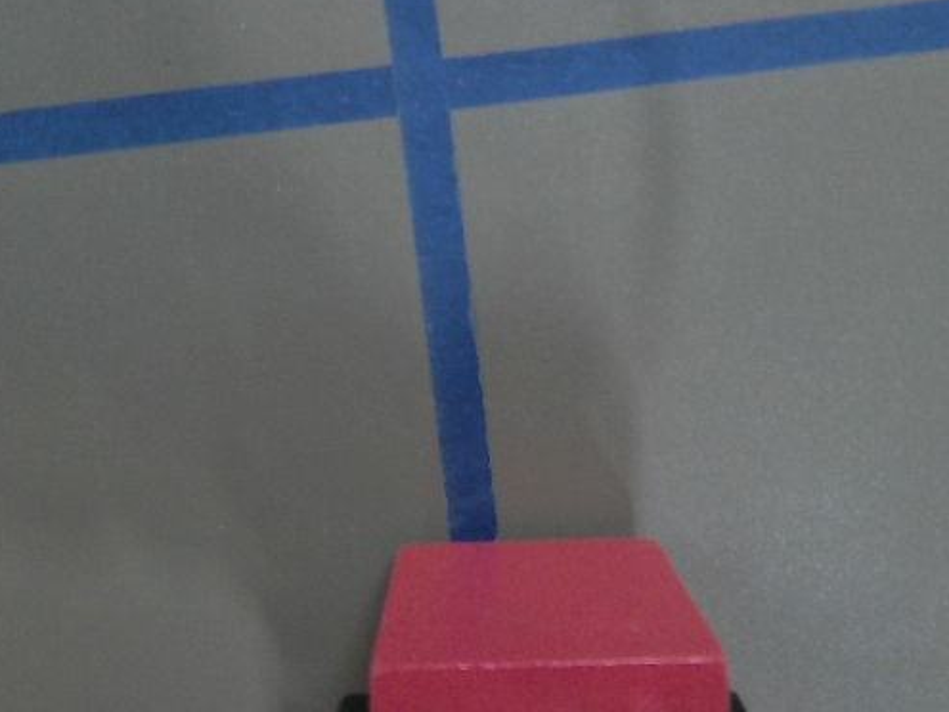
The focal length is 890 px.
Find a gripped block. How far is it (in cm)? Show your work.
Location: (544, 626)
Edges: (379, 624), (708, 624)
Size in pixels = 708 - 379 = 329 px
True size: about 5.1 cm
Distance = focal length * true size / size in pixels = 890 * 5.1 / 329 = 13.8 cm
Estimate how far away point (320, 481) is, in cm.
18.0
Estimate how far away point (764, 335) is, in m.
0.180
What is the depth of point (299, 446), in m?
0.180
